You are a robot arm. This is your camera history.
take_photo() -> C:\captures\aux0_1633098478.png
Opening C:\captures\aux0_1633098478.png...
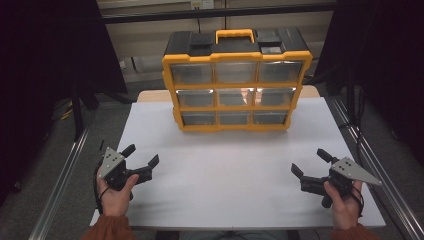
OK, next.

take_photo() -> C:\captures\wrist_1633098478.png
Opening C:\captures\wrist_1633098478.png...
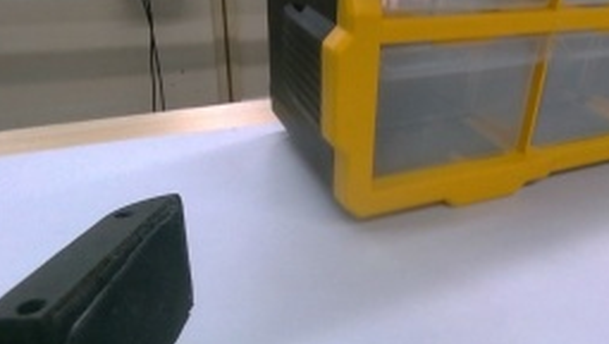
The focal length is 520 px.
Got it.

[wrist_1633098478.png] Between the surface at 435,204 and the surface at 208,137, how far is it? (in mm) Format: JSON {"answer_mm": 184}
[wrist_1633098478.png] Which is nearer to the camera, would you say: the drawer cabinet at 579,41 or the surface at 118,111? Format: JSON {"answer": "drawer cabinet at 579,41"}
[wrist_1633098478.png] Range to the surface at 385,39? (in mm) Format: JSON {"answer_mm": 260}
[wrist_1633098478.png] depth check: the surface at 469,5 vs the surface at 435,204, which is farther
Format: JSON {"answer": "surface at 435,204"}
